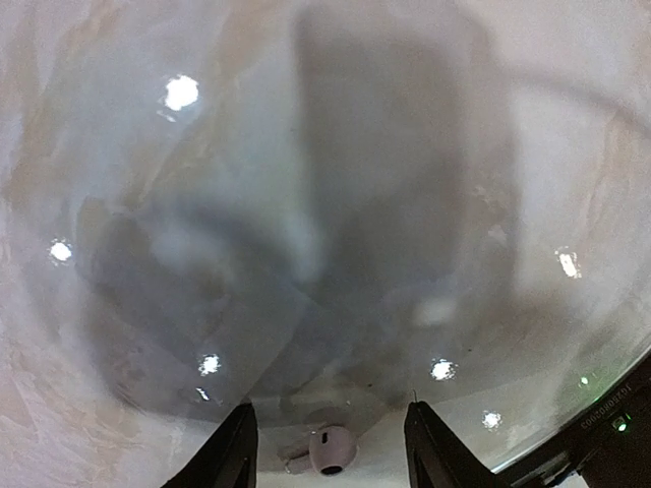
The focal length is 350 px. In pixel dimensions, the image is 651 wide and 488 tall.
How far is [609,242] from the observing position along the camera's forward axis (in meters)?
0.084

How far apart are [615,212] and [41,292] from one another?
0.164m

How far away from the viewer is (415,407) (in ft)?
0.282

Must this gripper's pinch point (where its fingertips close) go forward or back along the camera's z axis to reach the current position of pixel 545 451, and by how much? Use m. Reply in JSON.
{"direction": "forward", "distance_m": 0.040}

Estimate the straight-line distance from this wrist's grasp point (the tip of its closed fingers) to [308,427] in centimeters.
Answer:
1.1

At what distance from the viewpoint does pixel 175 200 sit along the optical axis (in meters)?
0.065

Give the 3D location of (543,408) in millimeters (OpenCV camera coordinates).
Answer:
(94, 72, 118)

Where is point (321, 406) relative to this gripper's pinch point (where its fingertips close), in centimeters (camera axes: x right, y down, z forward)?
(-0.3, -0.5, 0.2)

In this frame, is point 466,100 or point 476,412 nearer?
point 466,100

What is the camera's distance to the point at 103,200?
6.2cm

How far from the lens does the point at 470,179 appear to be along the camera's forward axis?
7.0 centimetres

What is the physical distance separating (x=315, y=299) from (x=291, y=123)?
0.039m

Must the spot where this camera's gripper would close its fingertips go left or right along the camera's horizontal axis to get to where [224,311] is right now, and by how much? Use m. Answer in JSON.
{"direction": "left", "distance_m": 0.025}

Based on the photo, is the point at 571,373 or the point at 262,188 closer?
the point at 262,188

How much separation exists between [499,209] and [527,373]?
0.226 ft

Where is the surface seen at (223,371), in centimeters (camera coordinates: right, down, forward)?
(-2.7, 3.4, 8.5)

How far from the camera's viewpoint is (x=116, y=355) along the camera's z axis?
0.079m

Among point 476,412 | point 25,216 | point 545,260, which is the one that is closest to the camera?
point 25,216

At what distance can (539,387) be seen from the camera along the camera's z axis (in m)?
0.110

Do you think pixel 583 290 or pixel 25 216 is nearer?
pixel 25 216

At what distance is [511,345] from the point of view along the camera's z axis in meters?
0.095

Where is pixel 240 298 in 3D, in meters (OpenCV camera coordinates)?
(-0.019, 0.012, 0.076)

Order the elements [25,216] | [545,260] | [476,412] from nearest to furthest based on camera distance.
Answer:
[25,216]
[545,260]
[476,412]

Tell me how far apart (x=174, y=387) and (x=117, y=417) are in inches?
1.23

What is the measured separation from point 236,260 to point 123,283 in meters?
0.028

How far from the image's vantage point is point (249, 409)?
0.290 ft

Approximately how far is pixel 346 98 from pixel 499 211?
0.044 meters
